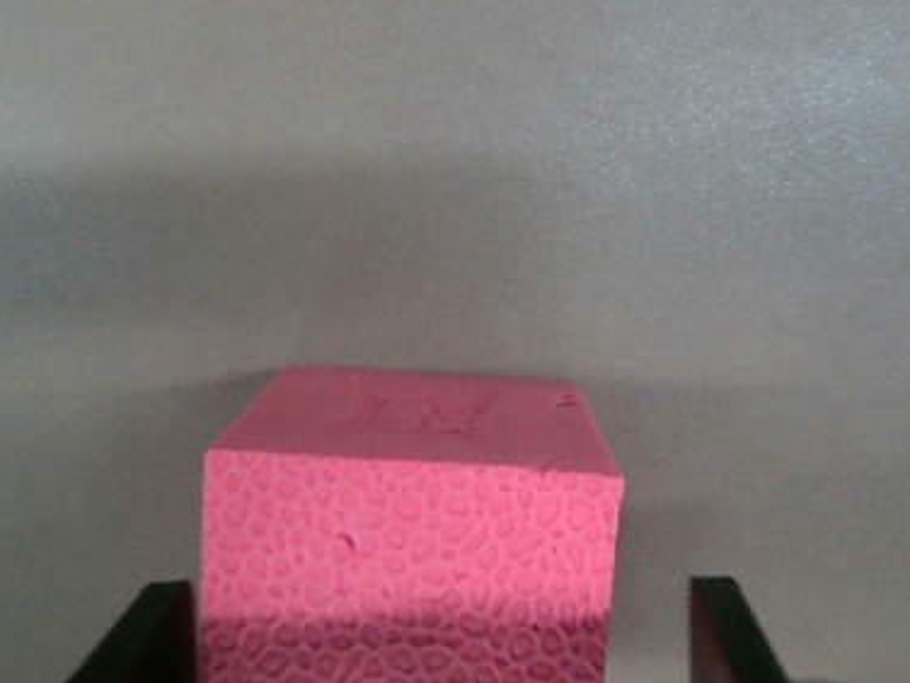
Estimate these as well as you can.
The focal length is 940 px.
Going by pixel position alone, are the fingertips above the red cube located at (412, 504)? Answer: No.
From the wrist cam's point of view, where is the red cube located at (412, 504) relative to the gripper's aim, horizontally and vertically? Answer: 0.002 meters left; 0.029 meters up.
